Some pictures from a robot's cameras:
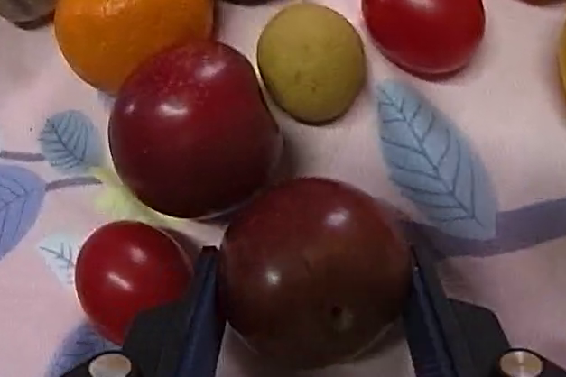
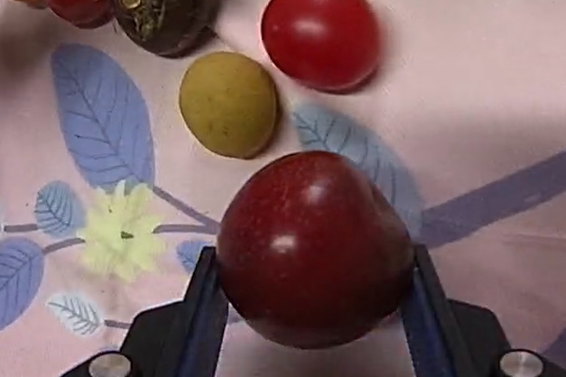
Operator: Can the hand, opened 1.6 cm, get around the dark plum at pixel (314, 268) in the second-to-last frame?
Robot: No
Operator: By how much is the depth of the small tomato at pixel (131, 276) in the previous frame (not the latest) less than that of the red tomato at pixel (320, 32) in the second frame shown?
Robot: 2.4 cm
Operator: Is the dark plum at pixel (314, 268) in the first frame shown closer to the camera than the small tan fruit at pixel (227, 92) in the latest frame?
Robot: Yes
